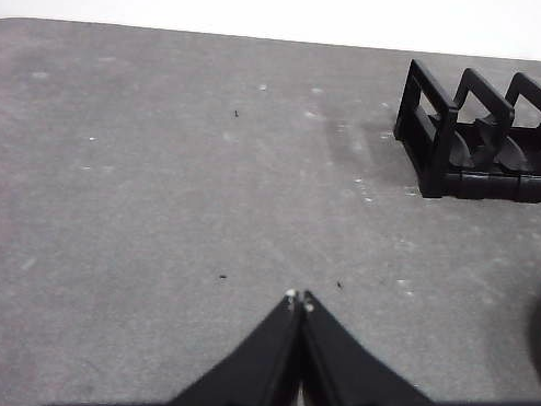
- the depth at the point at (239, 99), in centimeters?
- 54.5 cm
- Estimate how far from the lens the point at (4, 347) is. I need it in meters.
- 0.258 m
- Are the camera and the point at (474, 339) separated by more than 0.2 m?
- yes
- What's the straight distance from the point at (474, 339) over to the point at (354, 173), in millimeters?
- 188 mm
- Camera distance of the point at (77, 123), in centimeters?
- 46.6 cm
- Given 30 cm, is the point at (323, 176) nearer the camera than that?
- no
